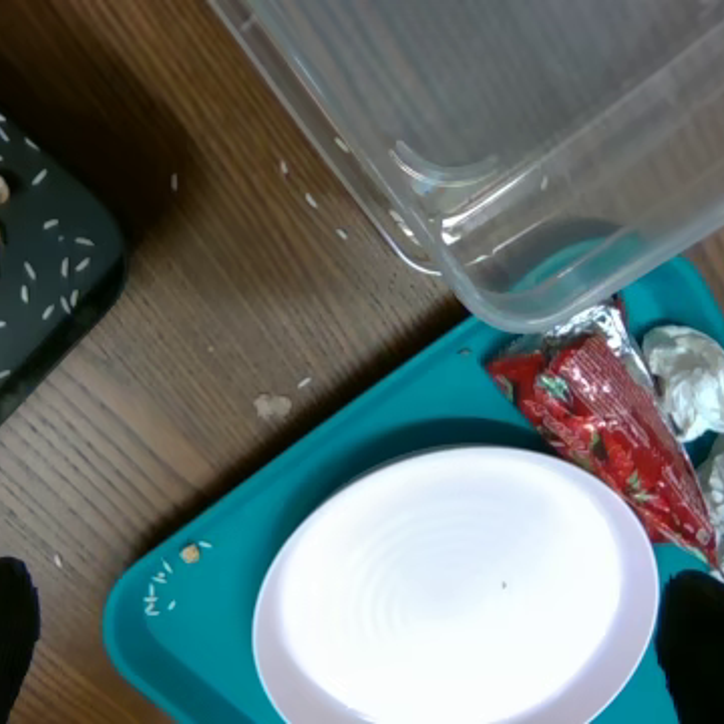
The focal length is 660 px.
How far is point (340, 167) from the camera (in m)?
0.245
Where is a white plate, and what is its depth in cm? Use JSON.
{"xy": [461, 592], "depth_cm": 30.8}
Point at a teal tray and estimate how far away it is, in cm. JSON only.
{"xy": [435, 405], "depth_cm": 27.9}
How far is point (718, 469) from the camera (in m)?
0.282
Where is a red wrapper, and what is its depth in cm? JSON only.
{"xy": [574, 391], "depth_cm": 25.3}
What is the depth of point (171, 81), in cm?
23.1
